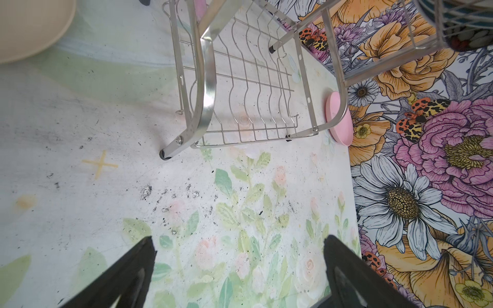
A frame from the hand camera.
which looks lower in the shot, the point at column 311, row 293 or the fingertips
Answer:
the point at column 311, row 293
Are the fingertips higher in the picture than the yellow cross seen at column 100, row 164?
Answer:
no
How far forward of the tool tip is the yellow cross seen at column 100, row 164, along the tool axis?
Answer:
114 millimeters
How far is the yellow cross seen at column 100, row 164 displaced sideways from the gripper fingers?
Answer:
162 millimeters left
